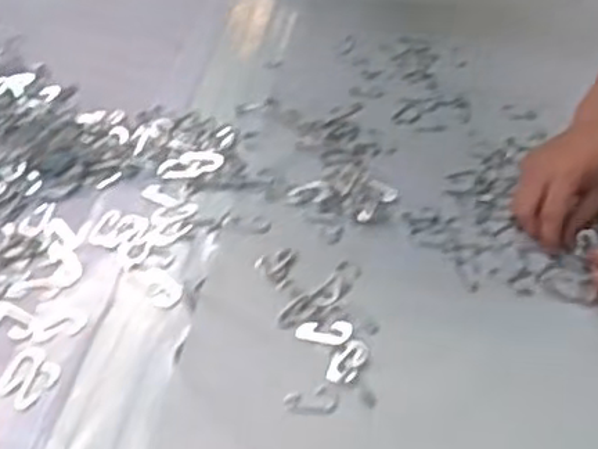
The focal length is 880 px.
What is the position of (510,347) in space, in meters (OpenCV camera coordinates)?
(0.154, 0.090, 0.674)

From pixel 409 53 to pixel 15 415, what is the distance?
596 millimetres

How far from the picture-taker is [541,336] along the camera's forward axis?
27.10 inches

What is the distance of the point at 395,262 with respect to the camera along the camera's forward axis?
2.361 feet

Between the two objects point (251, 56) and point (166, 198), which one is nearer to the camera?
point (166, 198)

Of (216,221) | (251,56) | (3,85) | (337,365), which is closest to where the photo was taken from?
(337,365)

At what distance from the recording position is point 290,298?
0.674 m

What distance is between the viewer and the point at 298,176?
0.786 metres

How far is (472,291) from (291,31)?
39.0 centimetres

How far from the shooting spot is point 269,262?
0.699 metres

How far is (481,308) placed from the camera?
70.1 cm

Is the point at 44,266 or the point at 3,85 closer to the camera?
the point at 44,266

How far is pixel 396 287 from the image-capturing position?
0.699 m

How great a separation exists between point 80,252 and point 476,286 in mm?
314

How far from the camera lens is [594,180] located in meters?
0.746

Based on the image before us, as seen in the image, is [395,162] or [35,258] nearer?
[35,258]

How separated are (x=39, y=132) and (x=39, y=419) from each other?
0.285 metres

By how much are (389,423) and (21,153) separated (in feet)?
1.225

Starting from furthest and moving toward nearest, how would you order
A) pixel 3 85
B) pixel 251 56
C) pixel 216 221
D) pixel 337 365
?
pixel 251 56 → pixel 3 85 → pixel 216 221 → pixel 337 365

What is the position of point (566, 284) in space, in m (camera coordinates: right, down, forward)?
(0.209, 0.047, 0.724)

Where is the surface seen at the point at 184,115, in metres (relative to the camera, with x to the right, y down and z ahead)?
(-0.108, -0.103, 0.822)

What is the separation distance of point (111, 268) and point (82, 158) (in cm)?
12.5

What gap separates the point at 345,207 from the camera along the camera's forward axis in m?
0.754
